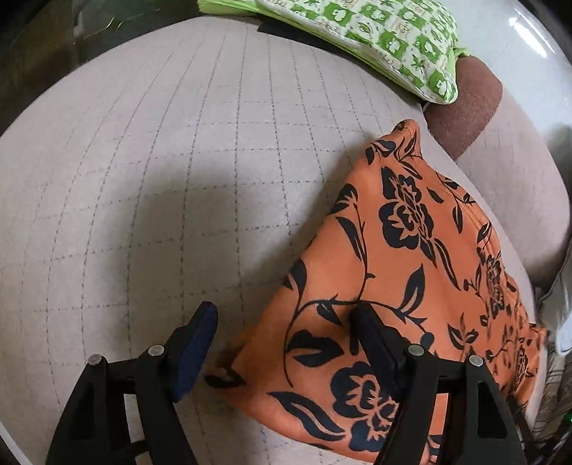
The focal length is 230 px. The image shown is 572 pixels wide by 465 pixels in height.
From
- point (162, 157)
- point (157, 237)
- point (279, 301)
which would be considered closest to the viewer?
point (279, 301)

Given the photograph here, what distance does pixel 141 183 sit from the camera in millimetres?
135

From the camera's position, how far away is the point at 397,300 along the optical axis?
4.23 inches

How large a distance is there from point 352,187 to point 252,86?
0.182 m

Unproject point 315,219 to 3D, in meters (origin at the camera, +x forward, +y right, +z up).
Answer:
(0.160, 0.021, 0.009)

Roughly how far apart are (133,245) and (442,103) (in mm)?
454

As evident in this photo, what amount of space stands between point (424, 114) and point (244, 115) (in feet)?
1.246

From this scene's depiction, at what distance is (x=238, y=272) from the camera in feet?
0.426

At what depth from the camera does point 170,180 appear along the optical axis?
0.143m

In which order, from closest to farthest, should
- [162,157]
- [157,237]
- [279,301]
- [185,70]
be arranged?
[279,301] < [157,237] < [162,157] < [185,70]

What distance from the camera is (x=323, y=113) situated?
0.736ft

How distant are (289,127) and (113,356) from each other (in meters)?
0.226

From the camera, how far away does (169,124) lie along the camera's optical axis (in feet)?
0.538

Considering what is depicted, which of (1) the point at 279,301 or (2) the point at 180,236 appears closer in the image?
(1) the point at 279,301

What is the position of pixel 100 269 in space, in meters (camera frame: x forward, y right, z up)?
(0.103, -0.114, -0.021)

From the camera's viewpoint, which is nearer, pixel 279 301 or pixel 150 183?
pixel 279 301

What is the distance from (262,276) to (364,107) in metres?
0.262

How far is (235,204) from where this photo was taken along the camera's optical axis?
149 millimetres

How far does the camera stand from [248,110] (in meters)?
0.195

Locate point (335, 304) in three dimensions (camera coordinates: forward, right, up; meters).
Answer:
(0.098, 0.022, -0.032)

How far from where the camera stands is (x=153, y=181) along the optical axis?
0.138m

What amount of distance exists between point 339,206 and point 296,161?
0.079 meters

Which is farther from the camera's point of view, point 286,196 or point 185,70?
point 185,70
